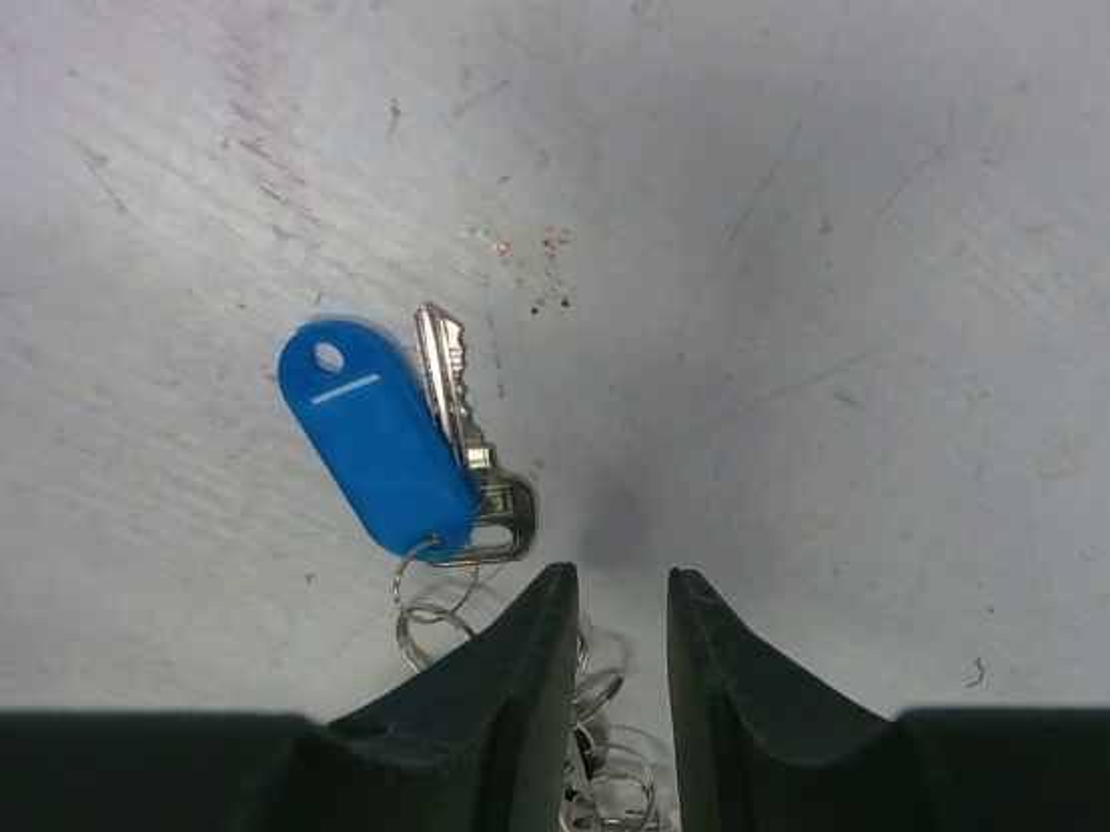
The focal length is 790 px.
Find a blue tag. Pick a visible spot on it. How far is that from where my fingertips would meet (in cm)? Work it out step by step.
Where the fingertips would meet: at (621, 578), depth: about 14.9 cm
Blue tag: at (349, 385), depth: about 13.6 cm
Forward = object depth - fingertip depth = 13.6 - 14.9 = -1.3 cm
Right of the fingertips: about -4.7 cm
Down from the fingertips: about -3.5 cm
Distance = sqrt(forward^2 + right^2 + down^2) = sqrt((-1.3)^2 + (-4.7)^2 + (-3.5)^2) = 6.0 cm
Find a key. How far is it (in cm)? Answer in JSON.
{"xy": [505, 506], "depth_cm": 15.4}
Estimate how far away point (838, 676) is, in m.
0.182
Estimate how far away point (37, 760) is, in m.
0.032
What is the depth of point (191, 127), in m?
0.118
